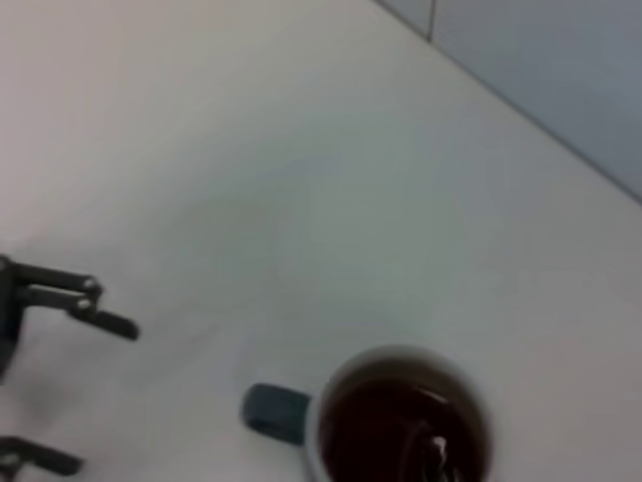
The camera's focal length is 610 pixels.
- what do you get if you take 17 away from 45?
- 28
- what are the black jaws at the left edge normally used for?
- they're used for gripping and picking things up.
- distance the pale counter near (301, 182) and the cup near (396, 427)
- 18.3 cm
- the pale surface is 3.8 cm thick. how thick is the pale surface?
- it's 3.8 cm thick.
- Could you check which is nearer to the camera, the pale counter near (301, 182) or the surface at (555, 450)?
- the surface at (555, 450)
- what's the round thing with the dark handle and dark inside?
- a mug
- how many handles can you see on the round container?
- just one
